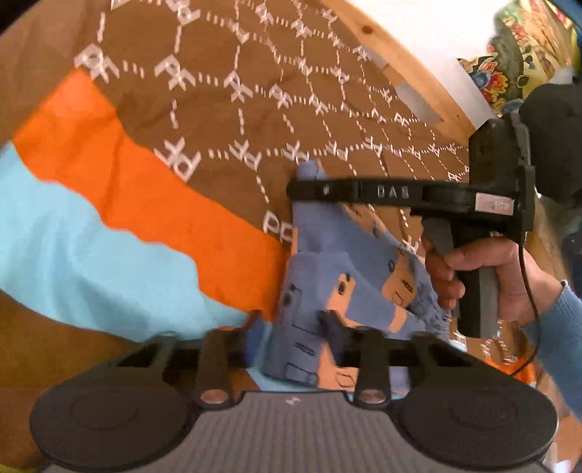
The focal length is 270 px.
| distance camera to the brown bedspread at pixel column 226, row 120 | 21cm |
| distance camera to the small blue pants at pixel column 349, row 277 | 18cm |
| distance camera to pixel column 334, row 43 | 35cm |
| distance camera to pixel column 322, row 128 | 32cm |
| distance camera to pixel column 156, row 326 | 11cm |
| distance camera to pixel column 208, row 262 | 16cm |
